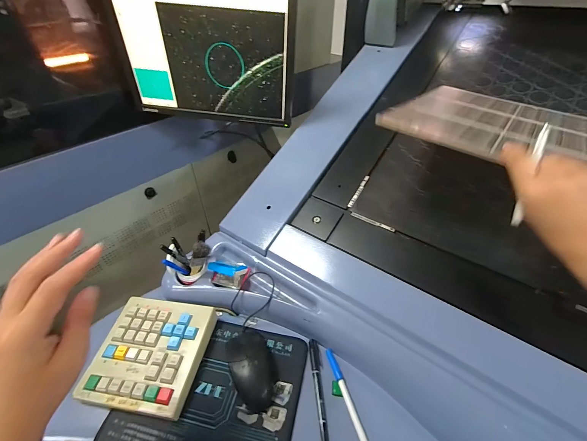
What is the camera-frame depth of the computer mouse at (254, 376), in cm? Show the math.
Opposite edges: (242, 330), (264, 412)
Real size parallel to the image plane ≈ 12.7 cm
Size in pixels = √((264 - 242)² + (412 - 330)²) = 85 px
Focal length ≈ 280 px
Depth = focal length × real size / size in pixels = 280 × 12.7 / 85 = 41.8 cm
